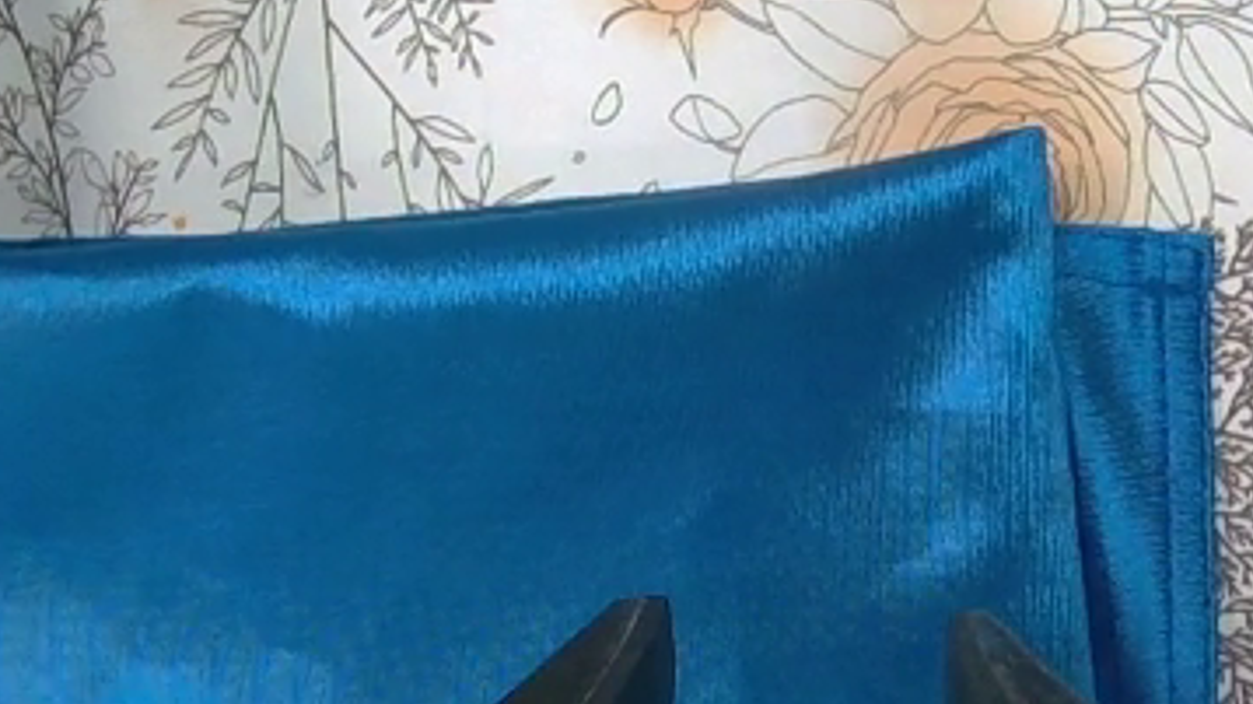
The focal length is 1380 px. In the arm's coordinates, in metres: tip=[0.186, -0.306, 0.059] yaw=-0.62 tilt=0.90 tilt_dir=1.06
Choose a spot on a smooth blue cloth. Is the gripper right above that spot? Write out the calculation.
Smooth blue cloth: at (425, 495)
Spot straight below the gripper: (841, 612)
Offset right in the picture ≈ -0.057 m
Offset up in the picture ≈ 0.016 m
Picture right, in the arm's axes = (cos(yaw), sin(yaw)) = (cos(-0.62), sin(-0.62)) = (0.814, -0.581)
Picture up, in the arm's axes = (-sin(yaw), cos(yaw)) = (0.581, 0.814)
Move = offset right · picture right + offset up · picture up = -0.057 · (0.814, -0.581) + 0.016 · (0.581, 0.814) = (-0.037, 0.046) m
Goal = tip + move = (0.186, -0.306) + (-0.037, 0.046) = (0.149, -0.260) m
Distance to move = √((-0.037)² + 0.046²) = 0.059 m
Lined up (within 0.02 m)? 0.059 ≥ 0.02, so no
